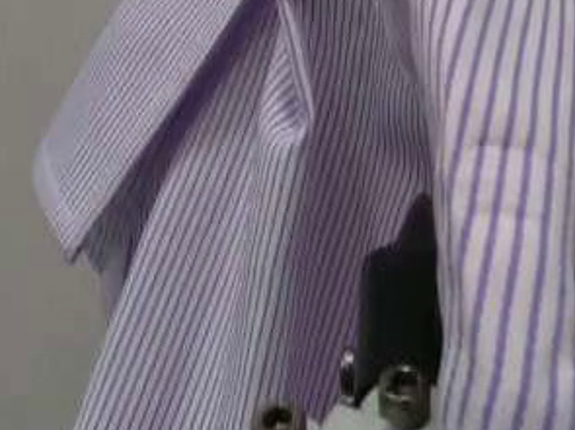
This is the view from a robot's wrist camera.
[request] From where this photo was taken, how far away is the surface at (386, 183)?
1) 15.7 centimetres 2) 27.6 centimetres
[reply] 1
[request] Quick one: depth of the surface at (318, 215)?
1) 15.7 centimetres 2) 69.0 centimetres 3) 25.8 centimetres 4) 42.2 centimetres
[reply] 1
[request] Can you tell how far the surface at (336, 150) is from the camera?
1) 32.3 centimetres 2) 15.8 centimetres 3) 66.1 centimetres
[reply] 2
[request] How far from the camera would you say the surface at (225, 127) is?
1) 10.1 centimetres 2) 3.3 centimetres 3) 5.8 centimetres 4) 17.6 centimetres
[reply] 4
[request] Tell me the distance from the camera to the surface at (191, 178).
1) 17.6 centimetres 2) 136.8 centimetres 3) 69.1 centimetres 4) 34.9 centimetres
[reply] 1
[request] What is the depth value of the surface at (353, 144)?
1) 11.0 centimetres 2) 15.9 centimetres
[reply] 2
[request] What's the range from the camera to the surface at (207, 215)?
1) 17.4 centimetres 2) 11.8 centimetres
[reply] 1
